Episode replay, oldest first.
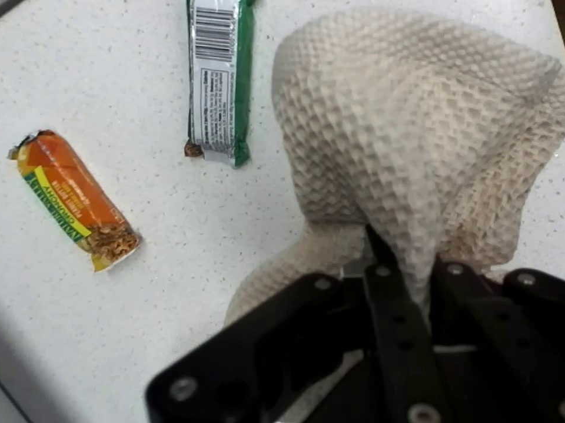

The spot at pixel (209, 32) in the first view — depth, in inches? 11.6 inches
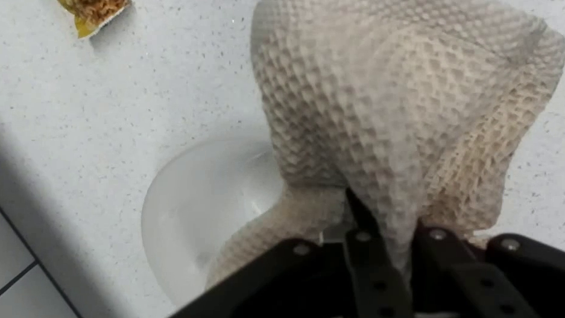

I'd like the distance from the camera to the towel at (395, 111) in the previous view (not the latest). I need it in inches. 5.2 inches
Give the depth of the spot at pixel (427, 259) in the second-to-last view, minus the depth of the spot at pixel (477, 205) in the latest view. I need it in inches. -1.1 inches
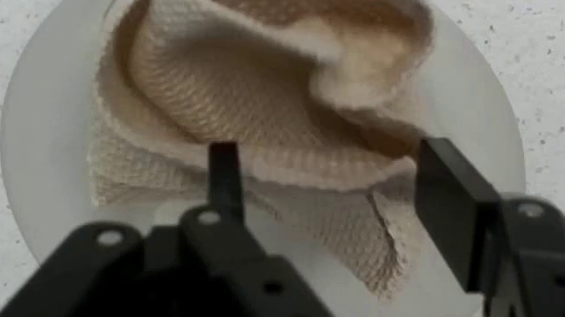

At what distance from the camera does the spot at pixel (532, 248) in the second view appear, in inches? 4.6 inches
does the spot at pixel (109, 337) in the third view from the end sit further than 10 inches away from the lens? yes
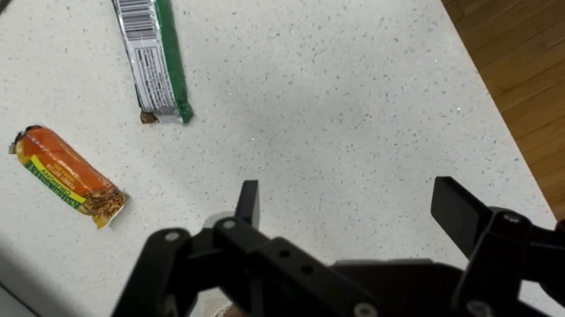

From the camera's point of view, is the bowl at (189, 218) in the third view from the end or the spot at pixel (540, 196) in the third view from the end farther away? the bowl at (189, 218) in the third view from the end
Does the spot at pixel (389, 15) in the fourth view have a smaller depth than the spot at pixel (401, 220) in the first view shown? no
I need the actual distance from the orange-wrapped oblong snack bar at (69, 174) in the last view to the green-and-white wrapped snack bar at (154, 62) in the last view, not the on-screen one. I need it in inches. 6.5 inches
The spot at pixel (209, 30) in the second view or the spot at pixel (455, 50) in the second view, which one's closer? the spot at pixel (455, 50) in the second view
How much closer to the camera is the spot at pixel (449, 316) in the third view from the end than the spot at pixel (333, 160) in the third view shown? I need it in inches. 3.6 inches
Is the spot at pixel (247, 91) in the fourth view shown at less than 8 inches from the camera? no
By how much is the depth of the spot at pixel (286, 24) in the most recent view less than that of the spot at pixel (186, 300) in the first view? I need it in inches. 5.8 inches
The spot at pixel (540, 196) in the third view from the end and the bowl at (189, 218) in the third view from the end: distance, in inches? 11.8 inches
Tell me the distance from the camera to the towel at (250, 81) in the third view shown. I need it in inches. 7.2 inches
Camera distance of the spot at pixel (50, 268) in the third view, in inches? 4.2 inches
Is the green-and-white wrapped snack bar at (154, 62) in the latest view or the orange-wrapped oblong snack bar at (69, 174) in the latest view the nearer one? the green-and-white wrapped snack bar
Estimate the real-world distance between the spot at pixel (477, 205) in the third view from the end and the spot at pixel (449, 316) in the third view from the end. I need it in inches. 2.8 inches
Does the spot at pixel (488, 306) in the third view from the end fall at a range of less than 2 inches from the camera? no
